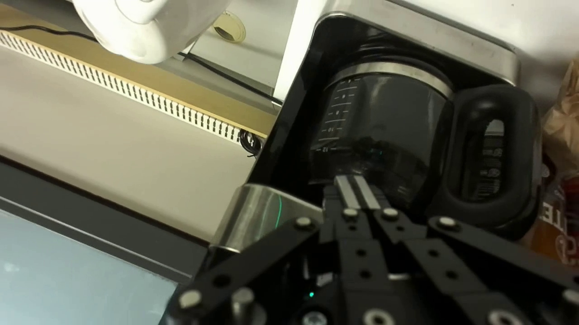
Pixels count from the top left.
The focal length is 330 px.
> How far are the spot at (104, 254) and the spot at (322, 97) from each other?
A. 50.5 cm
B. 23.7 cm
A
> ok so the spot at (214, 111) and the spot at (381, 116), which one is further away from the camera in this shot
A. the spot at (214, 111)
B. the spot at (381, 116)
A
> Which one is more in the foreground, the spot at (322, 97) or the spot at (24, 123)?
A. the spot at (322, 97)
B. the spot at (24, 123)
A
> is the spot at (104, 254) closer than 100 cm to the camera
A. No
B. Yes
B
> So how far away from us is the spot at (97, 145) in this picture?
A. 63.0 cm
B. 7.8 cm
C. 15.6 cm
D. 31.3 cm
A
